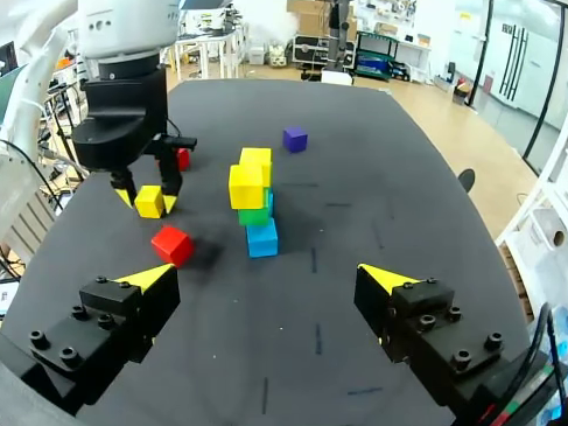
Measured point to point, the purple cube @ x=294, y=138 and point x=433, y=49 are 5.31m apart.
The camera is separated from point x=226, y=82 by 0.65m.
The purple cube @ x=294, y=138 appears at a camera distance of 0.39m.
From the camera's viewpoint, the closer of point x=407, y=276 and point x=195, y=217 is point x=407, y=276.
